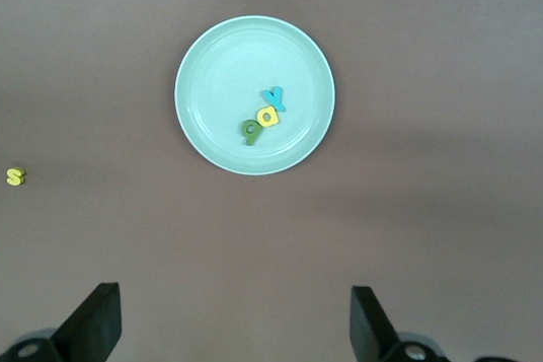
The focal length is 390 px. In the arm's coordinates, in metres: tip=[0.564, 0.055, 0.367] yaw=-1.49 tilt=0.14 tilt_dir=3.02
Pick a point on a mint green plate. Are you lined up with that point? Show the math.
Mint green plate: at (247, 56)
Where the gripper would land: (261, 128)
Offset right in the image ≈ -0.016 m
Offset up in the image ≈ 0.094 m
Image right, in the arm's axes = (cos(yaw), sin(yaw)) = (cos(-1.49), sin(-1.49)) = (0.081, -0.997)
Image up, in the arm's axes = (-sin(yaw), cos(yaw)) = (0.997, 0.081)
Move = offset right · image right + offset up · image up = -0.016 · (0.081, -0.997) + 0.094 · (0.997, 0.081) = (0.092, 0.024) m
New position = tip + move = (0.564, 0.055) + (0.092, 0.024) = (0.656, 0.079) m
Length of the move = √(0.092² + 0.024²) = 0.095 m
Lined up (within 0.02 m)? 0.095 ≥ 0.02, so no
